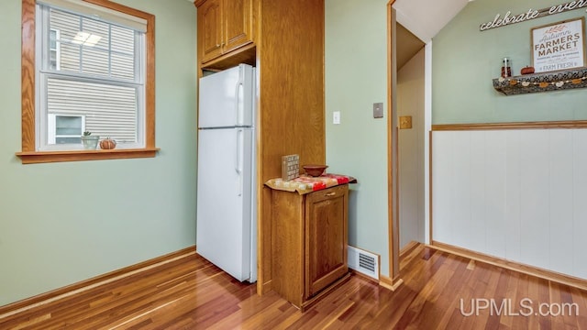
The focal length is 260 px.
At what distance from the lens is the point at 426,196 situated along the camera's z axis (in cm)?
283

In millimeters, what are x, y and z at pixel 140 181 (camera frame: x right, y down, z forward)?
(-1375, 153, 2309)

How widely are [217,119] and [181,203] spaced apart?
0.98m

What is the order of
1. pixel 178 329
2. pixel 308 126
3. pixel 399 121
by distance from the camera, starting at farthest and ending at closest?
1. pixel 399 121
2. pixel 308 126
3. pixel 178 329

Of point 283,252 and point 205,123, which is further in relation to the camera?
point 205,123

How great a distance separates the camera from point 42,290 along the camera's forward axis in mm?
1863

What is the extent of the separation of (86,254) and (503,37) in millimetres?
4105

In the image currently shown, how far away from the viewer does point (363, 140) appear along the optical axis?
2.16 metres

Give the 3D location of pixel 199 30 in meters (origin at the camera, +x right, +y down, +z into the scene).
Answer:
(-0.95, -1.36, 2.59)

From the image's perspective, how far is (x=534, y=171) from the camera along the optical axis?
2232 millimetres

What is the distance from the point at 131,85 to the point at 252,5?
1.30 meters

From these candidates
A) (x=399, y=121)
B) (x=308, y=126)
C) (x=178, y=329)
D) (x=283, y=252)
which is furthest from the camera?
(x=399, y=121)

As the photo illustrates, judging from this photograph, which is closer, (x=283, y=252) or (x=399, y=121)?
(x=283, y=252)

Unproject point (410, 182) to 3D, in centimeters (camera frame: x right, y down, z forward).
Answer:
(127, 19, 279)

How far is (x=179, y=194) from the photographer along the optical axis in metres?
2.57

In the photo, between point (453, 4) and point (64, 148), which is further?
point (453, 4)

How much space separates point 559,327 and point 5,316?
11.6ft

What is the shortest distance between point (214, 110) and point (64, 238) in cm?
151

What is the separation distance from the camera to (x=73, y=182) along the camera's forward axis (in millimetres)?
1980

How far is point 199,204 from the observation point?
8.27 ft

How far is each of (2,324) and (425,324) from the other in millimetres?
2696

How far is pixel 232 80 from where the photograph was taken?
2.04 metres

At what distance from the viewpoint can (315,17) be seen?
2.33m
